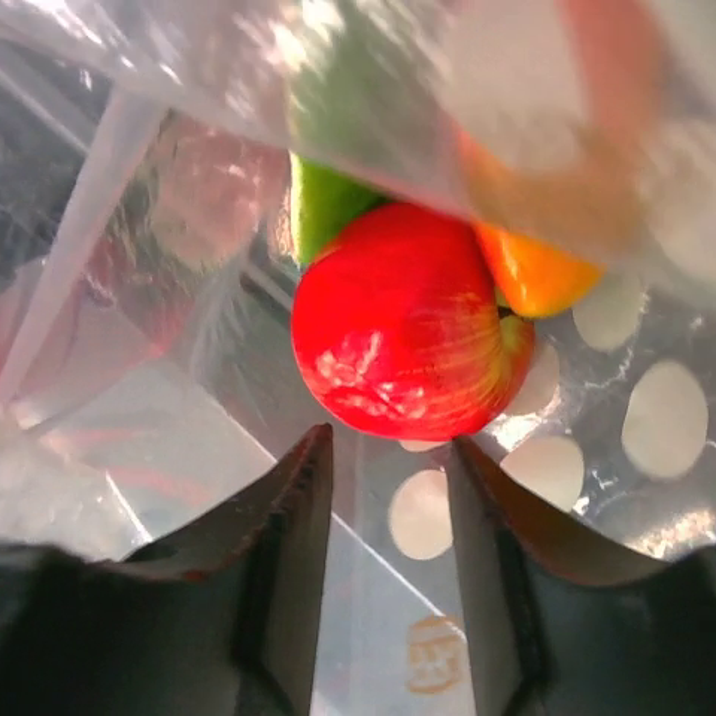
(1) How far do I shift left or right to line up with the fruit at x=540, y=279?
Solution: For the fruit at x=540, y=279: 4.1 centimeters right.
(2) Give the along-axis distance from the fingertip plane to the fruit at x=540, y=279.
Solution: 3.4 centimeters in the pointing direction.
